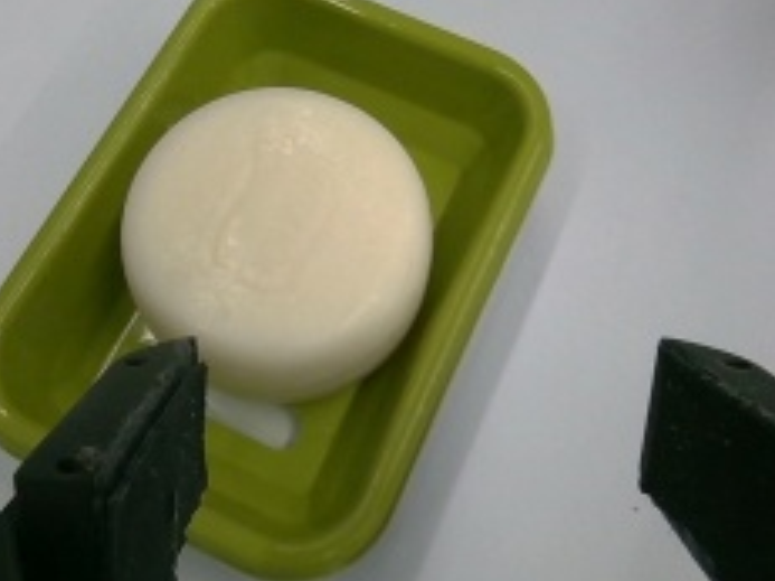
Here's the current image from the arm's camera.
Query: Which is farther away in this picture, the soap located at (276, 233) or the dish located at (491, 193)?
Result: the dish
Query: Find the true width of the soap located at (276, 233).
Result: 6.2 cm
